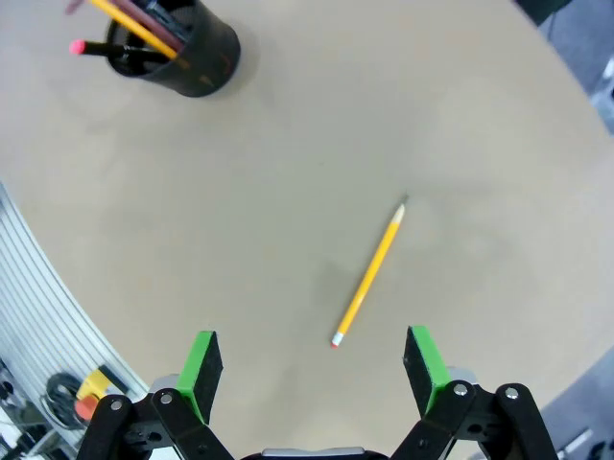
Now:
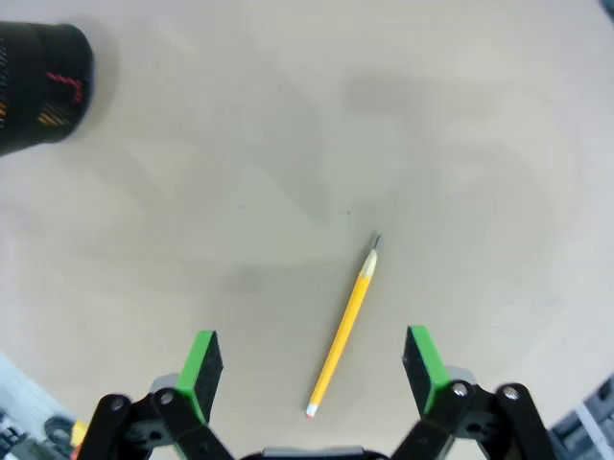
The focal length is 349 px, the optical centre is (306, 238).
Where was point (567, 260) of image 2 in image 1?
[540, 240]
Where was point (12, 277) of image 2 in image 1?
[107, 196]
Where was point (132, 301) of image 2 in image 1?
[218, 223]
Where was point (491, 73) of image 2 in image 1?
[487, 103]
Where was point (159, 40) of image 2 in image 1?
[289, 49]
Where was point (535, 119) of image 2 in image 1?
[515, 135]
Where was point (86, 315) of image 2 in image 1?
[170, 234]
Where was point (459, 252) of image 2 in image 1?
[460, 217]
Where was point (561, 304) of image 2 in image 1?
[537, 278]
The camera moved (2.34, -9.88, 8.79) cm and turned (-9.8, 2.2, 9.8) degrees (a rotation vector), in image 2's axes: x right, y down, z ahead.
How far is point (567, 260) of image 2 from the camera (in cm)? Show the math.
Same point in image 1: (540, 240)
Lens distortion: too large to triangulate
Depth by eye ≈ 19.6 cm
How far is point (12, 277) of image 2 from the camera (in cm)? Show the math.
Same point in image 1: (107, 196)
Lens distortion: too large to triangulate
Depth by eye ≈ 23.3 cm
